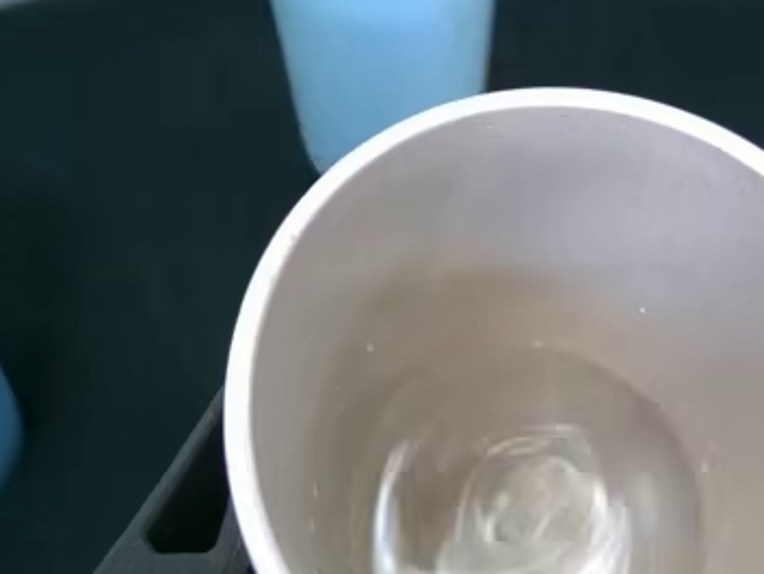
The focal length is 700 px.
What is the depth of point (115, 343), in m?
0.237
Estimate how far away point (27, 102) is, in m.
0.287
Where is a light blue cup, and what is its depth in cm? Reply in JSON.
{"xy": [384, 44], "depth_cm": 18.8}
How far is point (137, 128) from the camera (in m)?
0.284
